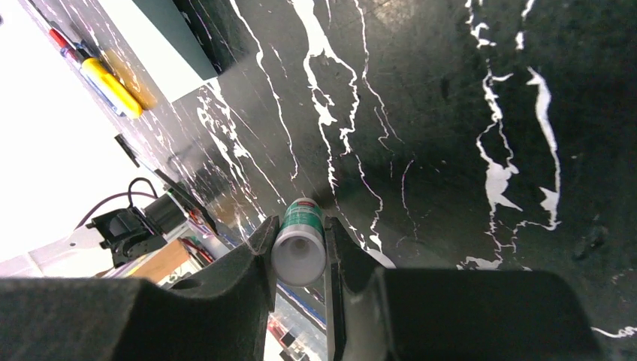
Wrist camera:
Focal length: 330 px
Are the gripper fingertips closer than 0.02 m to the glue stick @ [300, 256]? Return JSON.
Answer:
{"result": false}
